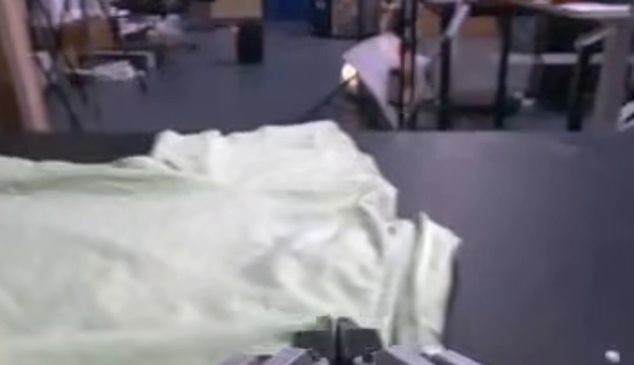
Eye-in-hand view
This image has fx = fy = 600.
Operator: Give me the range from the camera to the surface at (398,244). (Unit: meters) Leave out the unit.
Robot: 0.321
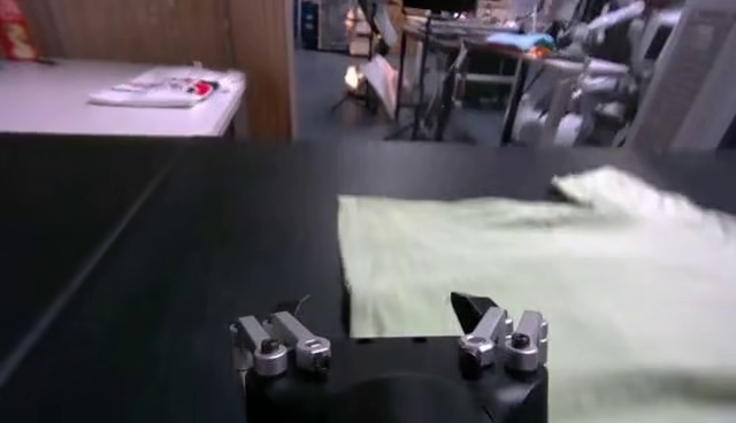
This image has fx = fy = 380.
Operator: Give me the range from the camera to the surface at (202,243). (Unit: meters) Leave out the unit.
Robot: 0.388
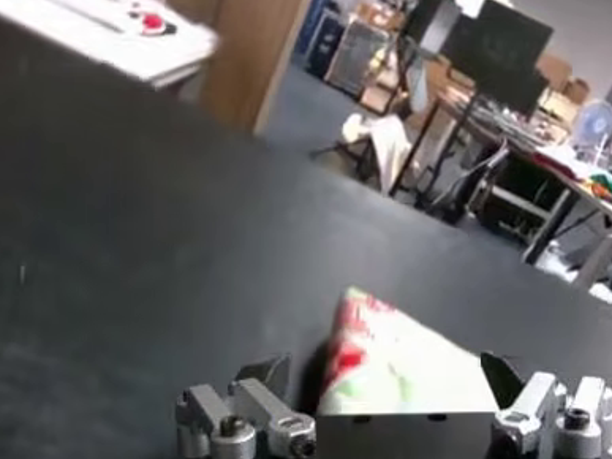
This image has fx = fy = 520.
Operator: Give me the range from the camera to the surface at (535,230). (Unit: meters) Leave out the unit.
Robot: 3.876
